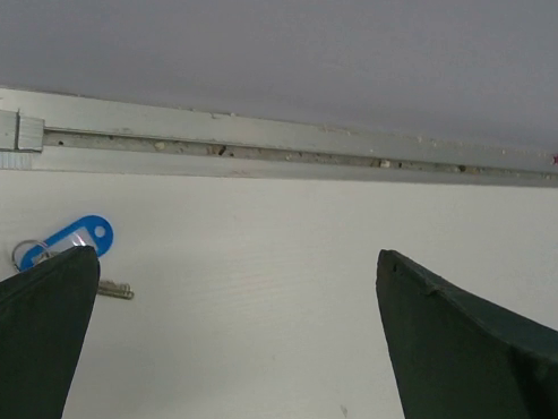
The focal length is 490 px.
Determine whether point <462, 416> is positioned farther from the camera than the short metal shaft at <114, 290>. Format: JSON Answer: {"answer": false}
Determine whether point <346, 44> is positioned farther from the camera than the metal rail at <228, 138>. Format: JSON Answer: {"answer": false}
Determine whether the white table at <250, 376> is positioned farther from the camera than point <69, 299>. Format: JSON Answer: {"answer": true}
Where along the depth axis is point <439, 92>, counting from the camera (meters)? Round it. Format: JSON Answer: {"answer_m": 0.31}
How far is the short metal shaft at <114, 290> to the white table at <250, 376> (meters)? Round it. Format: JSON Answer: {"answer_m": 0.10}
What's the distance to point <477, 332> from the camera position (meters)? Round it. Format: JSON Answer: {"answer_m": 0.09}
